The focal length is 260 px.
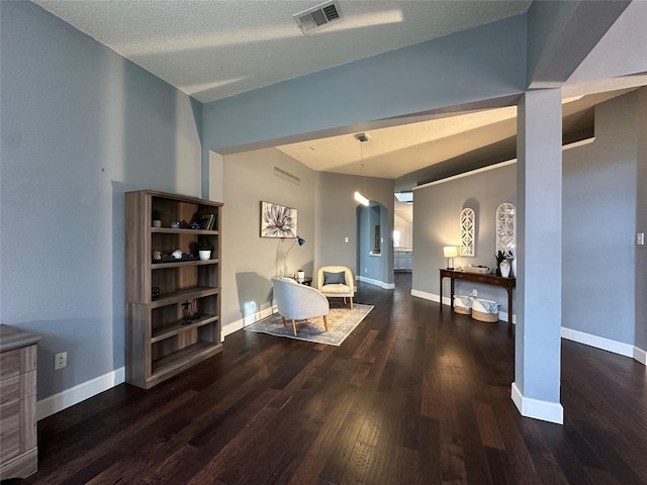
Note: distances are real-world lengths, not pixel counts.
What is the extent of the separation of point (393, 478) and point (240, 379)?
1.50m

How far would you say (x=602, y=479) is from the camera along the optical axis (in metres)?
1.33

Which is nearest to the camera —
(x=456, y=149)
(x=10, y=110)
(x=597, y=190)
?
(x=10, y=110)

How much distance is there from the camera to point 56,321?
1.89 metres

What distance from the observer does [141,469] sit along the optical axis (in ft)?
4.58

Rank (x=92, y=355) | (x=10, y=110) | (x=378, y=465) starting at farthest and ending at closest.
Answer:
(x=92, y=355) > (x=10, y=110) > (x=378, y=465)

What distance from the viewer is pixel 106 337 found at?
2.19 meters

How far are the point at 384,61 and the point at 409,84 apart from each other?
33 centimetres

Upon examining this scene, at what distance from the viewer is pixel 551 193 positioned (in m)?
1.76

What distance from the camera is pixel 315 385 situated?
2.21 m

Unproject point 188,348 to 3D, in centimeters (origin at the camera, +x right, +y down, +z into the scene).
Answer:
(-147, 115, 278)

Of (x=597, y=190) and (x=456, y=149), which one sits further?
(x=456, y=149)

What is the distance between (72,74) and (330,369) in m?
3.27

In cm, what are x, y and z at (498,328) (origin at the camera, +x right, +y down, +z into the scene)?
(250, 123, 364)

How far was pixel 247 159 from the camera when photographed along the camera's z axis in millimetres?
3748

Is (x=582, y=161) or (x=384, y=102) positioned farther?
(x=582, y=161)

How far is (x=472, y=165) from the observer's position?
5.73 m

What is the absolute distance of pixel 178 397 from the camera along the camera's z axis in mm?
2053

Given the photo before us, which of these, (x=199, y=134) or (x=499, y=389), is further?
(x=199, y=134)

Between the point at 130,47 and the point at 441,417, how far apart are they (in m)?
3.82

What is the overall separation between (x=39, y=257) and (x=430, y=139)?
463 cm

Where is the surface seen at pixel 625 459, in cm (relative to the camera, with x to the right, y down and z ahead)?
(172, 124, 146)

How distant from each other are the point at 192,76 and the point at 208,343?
2.85 metres
